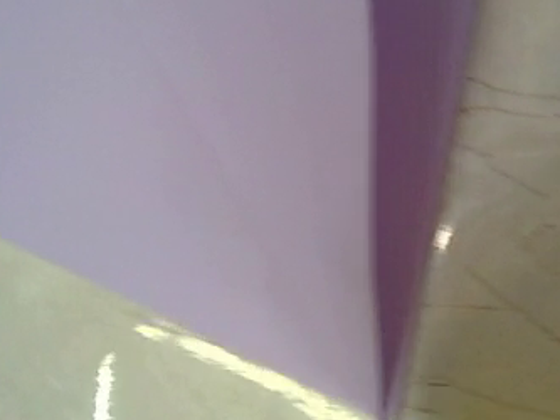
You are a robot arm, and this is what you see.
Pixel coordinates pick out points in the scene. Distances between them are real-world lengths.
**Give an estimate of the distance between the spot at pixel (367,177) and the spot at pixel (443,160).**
1.1cm

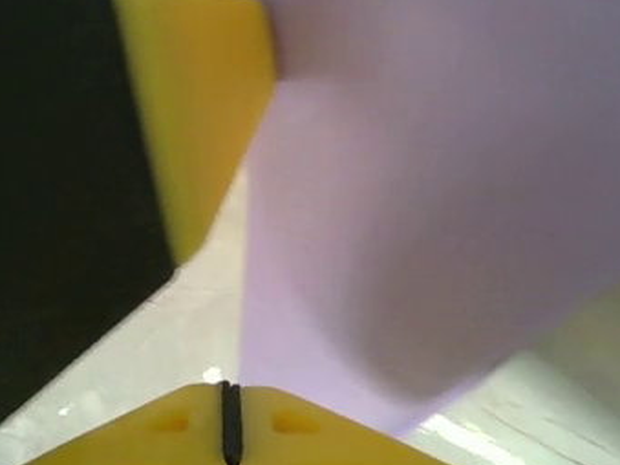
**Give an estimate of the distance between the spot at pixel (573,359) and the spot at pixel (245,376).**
7.0cm

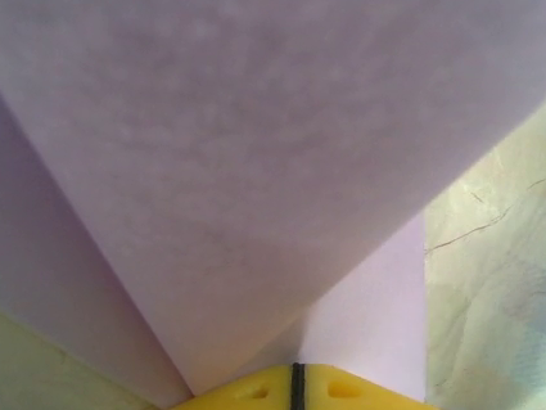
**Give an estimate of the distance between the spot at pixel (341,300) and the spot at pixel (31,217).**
5.7cm

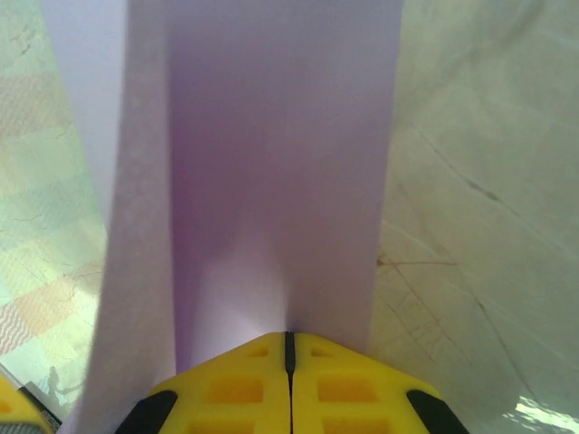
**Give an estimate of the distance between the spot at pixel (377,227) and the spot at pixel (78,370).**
26.4cm

